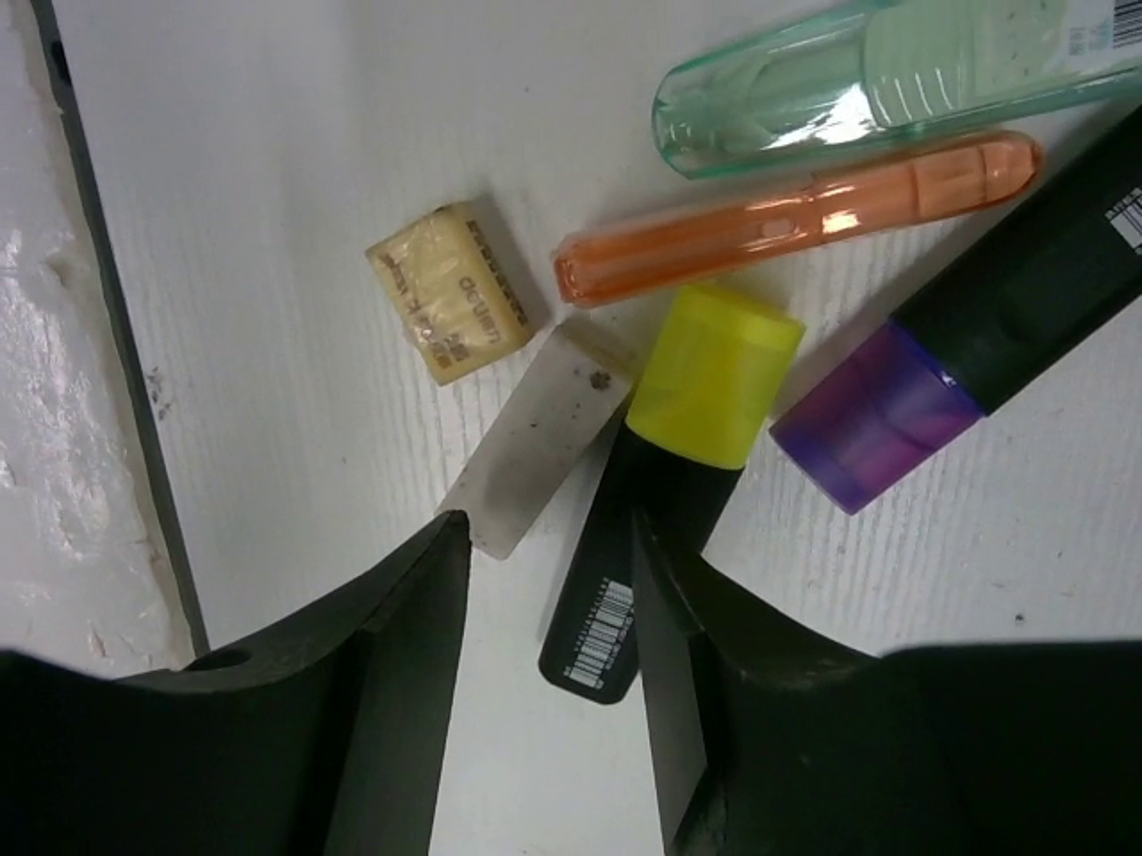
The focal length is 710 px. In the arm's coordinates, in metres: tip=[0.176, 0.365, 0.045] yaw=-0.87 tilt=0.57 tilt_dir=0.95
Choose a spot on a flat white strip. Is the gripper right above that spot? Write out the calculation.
Flat white strip: pixel (530, 437)
Where the gripper would land: (558, 504)
Gap right in the picture ≈ -0.006 m
Gap up in the picture ≈ 0.016 m
Picture right, in the arm's axes = (cos(yaw), sin(yaw)) = (cos(-0.87), sin(-0.87)) = (0.645, -0.764)
Picture up, in the arm's axes = (-sin(yaw), cos(yaw)) = (0.764, 0.645)
Move = gap right · picture right + gap up · picture up = -0.006 · (0.645, -0.764) + 0.016 · (0.764, 0.645) = (0.008, 0.015) m
Target = tip + move = (0.176, 0.365) + (0.008, 0.015) = (0.184, 0.380) m
Distance to move = √(0.008² + 0.015²) = 0.017 m
Lined up (within 0.02 m)? 0.017 < 0.02, so yes
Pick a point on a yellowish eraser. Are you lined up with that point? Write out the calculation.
Yellowish eraser: pixel (450, 293)
Where the gripper would land: (558, 504)
Gap right in the picture ≈ -0.021 m
Gap up in the picture ≈ 0.048 m
Picture right, in the arm's axes = (cos(yaw), sin(yaw)) = (cos(-0.87), sin(-0.87)) = (0.645, -0.764)
Picture up, in the arm's axes = (-sin(yaw), cos(yaw)) = (0.764, 0.645)
Move = gap right · picture right + gap up · picture up = -0.021 · (0.645, -0.764) + 0.048 · (0.764, 0.645) = (0.023, 0.047) m
Target = tip + move = (0.176, 0.365) + (0.023, 0.047) = (0.199, 0.412) m
Distance to move = √(0.023² + 0.047²) = 0.052 m
Lined up (within 0.02 m)? 0.052 ≥ 0.02, so no
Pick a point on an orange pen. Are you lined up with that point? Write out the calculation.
Orange pen: pixel (794, 214)
Where the gripper would land: (558, 504)
Gap right in the picture ≈ 0.044 m
Gap up in the picture ≈ 0.062 m
Picture right, in the arm's axes = (cos(yaw), sin(yaw)) = (cos(-0.87), sin(-0.87)) = (0.645, -0.764)
Picture up, in the arm's axes = (-sin(yaw), cos(yaw)) = (0.764, 0.645)
Move = gap right · picture right + gap up · picture up = 0.044 · (0.645, -0.764) + 0.062 · (0.764, 0.645) = (0.076, 0.006) m
Target = tip + move = (0.176, 0.365) + (0.076, 0.006) = (0.252, 0.371) m
Distance to move = √(0.076² + 0.006²) = 0.076 m
Lined up (within 0.02 m)? 0.076 ≥ 0.02, so no
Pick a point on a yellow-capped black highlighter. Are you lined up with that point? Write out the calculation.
Yellow-capped black highlighter: pixel (711, 378)
Where the gripper would land: (558, 504)
Gap right in the picture ≈ 0.031 m
Gap up in the picture ≈ 0.031 m
Picture right, in the arm's axes = (cos(yaw), sin(yaw)) = (cos(-0.87), sin(-0.87)) = (0.645, -0.764)
Picture up, in the arm's axes = (-sin(yaw), cos(yaw)) = (0.764, 0.645)
Move = gap right · picture right + gap up · picture up = 0.031 · (0.645, -0.764) + 0.031 · (0.764, 0.645) = (0.044, -0.004) m
Target = tip + move = (0.176, 0.365) + (0.044, -0.004) = (0.220, 0.361) m
Distance to move = √(0.044² + (-0.004)²) = 0.044 m
Lined up (within 0.02 m)? 0.044 ≥ 0.02, so no
